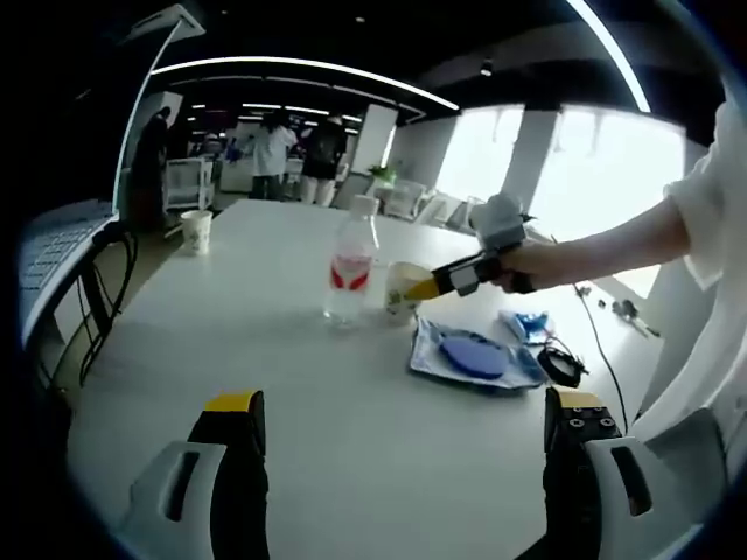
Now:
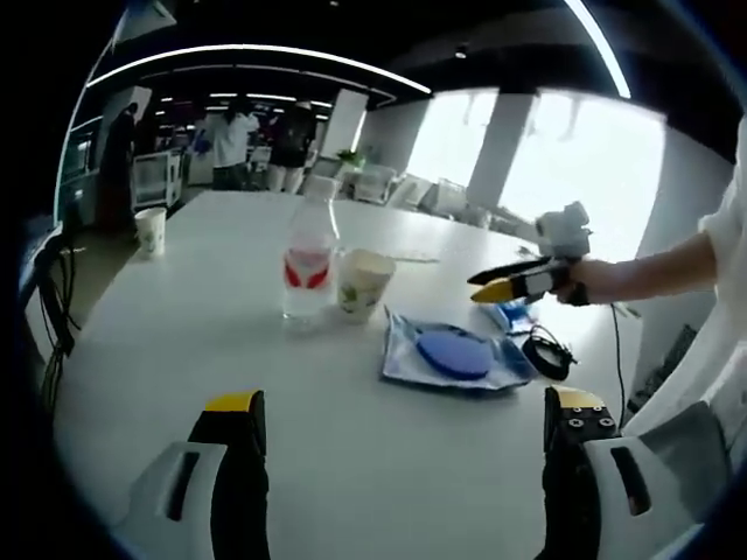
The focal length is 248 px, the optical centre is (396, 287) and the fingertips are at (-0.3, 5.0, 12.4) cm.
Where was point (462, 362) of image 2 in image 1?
[480, 363]
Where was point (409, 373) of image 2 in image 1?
[432, 368]
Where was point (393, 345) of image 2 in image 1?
[420, 345]
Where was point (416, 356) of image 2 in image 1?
[439, 355]
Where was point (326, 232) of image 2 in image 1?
[367, 243]
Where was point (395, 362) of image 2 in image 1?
[420, 359]
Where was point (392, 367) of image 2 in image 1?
[418, 362]
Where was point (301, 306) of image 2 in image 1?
[342, 306]
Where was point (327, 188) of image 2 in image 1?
[368, 205]
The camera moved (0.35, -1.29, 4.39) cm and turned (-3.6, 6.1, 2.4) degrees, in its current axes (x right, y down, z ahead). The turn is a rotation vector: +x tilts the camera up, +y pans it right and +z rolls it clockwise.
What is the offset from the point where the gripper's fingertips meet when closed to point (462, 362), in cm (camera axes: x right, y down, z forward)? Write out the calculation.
Match in image 1: (480, 363)
Lens distortion: too large to triangulate
Estimated depth ≈ 29.3 cm
Right of the camera ≈ 8.2 cm
Down from the camera ≈ 9.3 cm
From the fingertips = (right, down, depth) - fingertips = (8.2, 9.3, 29.3) - (-0.3, 5.0, 12.4) = (8.5, 4.3, 16.9) cm
Between the fingers? no
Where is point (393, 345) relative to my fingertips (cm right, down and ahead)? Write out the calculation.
Match in image 1: (420, 345)
Lens distortion: small
With the camera's turn undone = (420, 345) rotated by (3.6, -6.1, -2.4) degrees = (395, 328)
Parallax in y = 328 - 345 = -17 px
Pixels from centre = 328 - 287 = 41 px
Depth = (focal length × move down - pixels from centre × move ahead) / parallax = (248 × (-1.29) - 41 × 4.39) / (-17) = (-319.92 - 179.99) / (-17) = -499.91 / (-17) = 29.4 cm
Right of the camera = (x - centre x) × depth / focal length = (393 - 396) × 29.4 / 248 = -0.4 cm
Down from the camera = (y - centre y) × depth / focal length = (345 - 287) × 29.4 / 248 = 6.9 cm
From the fingertips = (right, down, depth) - fingertips = (-0.4, 6.9, 29.4) - (-0.3, 5.0, 12.4) = (-0.1, 1.9, 17.0) cm
Between the fingers? no
